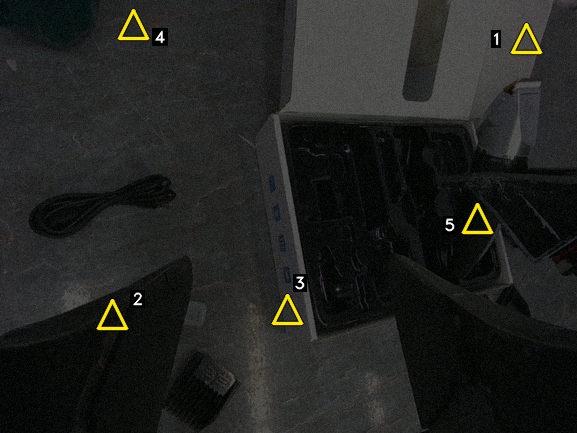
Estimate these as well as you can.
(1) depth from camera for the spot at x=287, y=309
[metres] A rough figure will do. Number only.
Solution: 0.34
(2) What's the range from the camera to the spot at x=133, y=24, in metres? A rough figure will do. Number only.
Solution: 0.35
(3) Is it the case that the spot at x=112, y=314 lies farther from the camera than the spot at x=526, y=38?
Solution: no
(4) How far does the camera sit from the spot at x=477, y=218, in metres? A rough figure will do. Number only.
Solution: 0.31
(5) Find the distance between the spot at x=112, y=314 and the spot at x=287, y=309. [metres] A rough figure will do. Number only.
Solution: 0.26
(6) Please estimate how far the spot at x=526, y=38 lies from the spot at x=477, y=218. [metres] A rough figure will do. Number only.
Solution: 0.22
